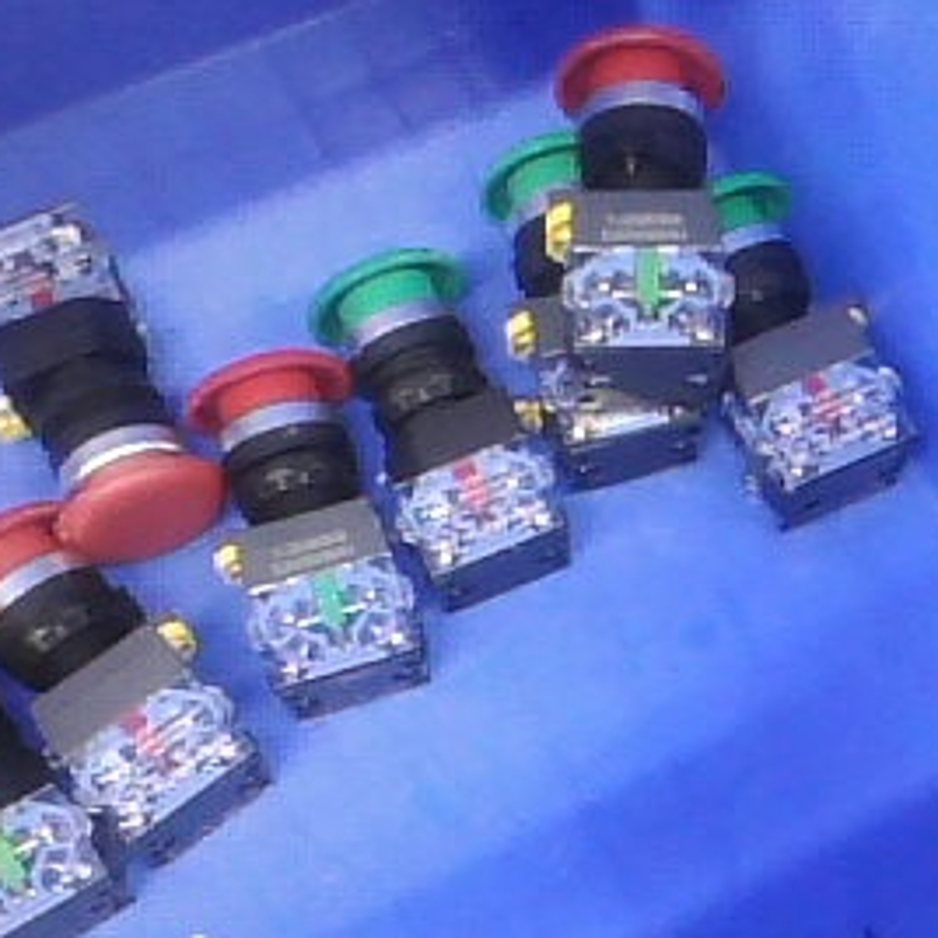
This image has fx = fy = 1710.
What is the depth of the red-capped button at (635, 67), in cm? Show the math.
True span ≈ 3.7 cm
Endpoints: (556, 72), (720, 63)
Apparent span = √((720 - 556)² + (72 - 63)²) = 164 px
Depth = focal length × true span / apparent span = 1710 × 3.7 / 164 = 38.6 cm
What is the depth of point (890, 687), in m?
0.400
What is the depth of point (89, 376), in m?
0.383
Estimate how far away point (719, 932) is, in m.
0.382
